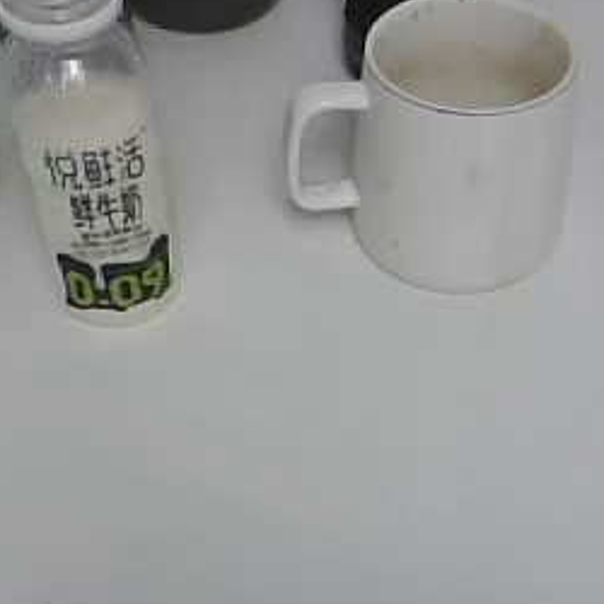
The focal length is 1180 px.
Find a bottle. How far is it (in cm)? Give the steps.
Location: (85, 141)
Edges: (17, 141), (150, 117)
Size in the image = √((150 − 17)² + (141 − 117)²) = 135 px
True size ≈ 4.6 cm
Depth = focal length × true size ÷ size in the image = 1180 × 4.6 ÷ 135 = 40.2 cm
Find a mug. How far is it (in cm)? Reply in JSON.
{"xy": [457, 143], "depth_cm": 43.4}
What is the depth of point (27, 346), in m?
0.46
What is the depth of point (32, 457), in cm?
42.6
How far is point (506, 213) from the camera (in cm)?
46.1
